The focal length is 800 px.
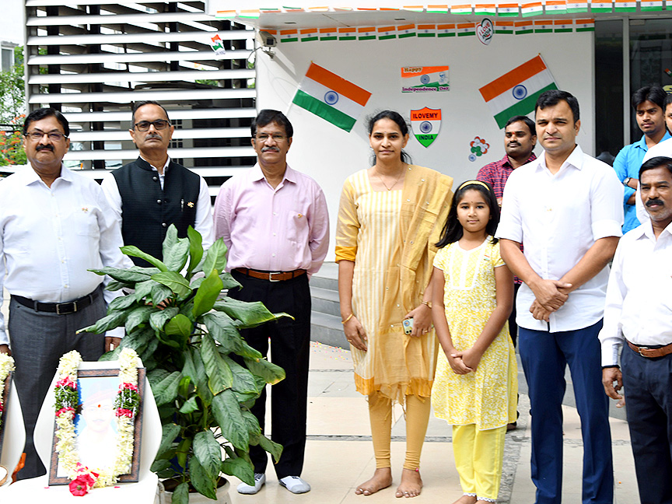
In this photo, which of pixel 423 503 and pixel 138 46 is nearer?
pixel 423 503

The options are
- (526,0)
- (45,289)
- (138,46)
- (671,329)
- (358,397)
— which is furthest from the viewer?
(138,46)

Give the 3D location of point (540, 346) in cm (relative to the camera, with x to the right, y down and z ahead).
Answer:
(90, 42, 351)

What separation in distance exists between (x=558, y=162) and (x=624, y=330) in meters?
0.82

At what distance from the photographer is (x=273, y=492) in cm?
413

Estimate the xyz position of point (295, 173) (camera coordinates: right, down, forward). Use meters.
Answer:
(-0.21, -0.42, 4.30)

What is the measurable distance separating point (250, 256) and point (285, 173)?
49 cm

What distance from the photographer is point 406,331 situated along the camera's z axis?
4048 mm

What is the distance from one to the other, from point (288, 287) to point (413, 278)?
642mm

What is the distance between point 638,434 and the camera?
3171 millimetres

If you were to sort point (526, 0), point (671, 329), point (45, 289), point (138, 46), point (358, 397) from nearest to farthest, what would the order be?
point (671, 329) < point (45, 289) < point (358, 397) < point (526, 0) < point (138, 46)

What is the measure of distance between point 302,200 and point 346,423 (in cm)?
183

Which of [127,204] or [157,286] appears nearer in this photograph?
[157,286]

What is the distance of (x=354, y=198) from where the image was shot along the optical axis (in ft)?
13.6

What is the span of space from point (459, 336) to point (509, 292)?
0.31 meters

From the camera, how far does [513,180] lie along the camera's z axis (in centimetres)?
365

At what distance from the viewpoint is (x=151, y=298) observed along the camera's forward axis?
128 inches

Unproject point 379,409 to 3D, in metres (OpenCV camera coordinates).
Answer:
(0.22, 0.81, 4.15)

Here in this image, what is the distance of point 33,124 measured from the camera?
3.67 metres

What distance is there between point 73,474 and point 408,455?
1.80 metres

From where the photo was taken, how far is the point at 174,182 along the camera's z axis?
163 inches

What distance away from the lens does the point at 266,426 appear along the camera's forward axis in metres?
5.40

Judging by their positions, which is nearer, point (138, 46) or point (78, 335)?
point (78, 335)
